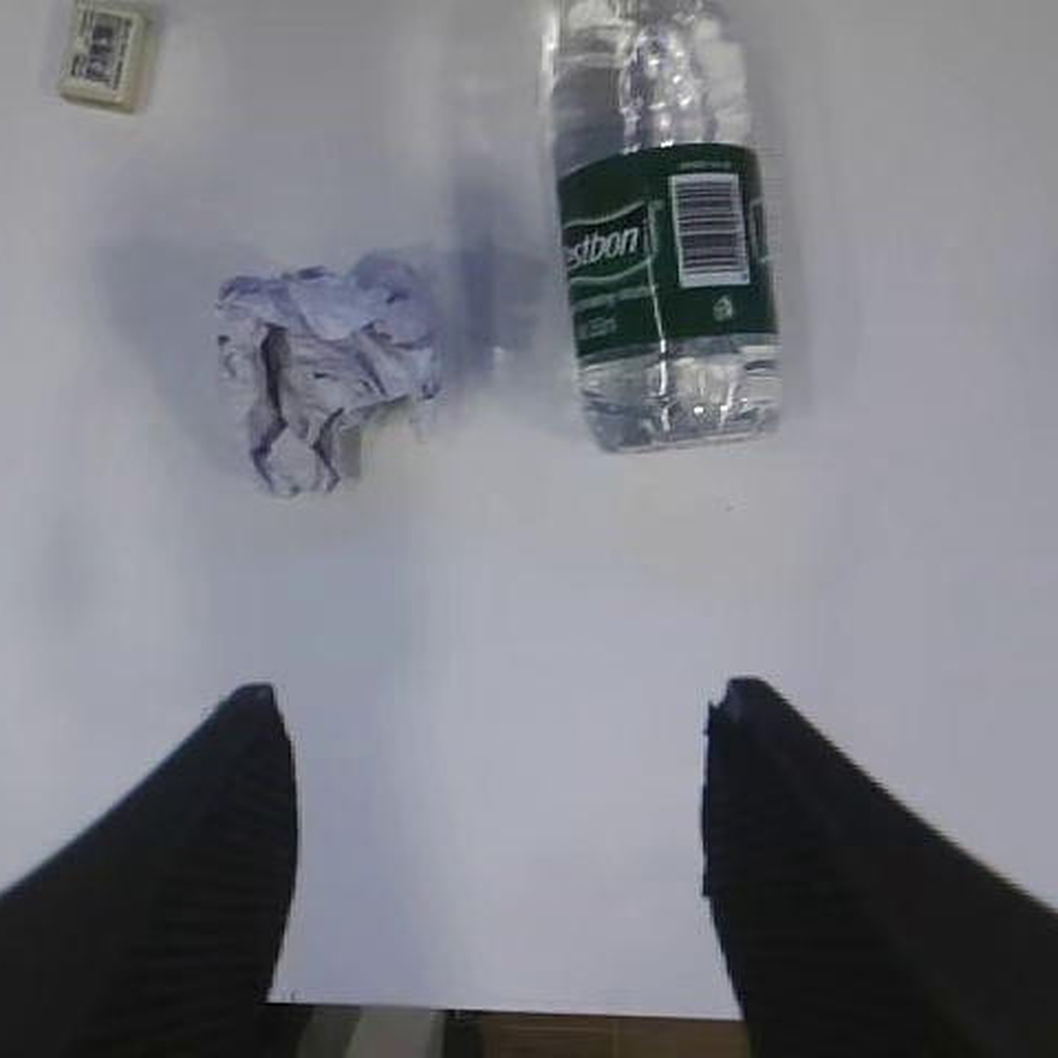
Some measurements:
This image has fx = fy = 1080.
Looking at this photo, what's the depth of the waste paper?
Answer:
304 millimetres
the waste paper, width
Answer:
60 millimetres
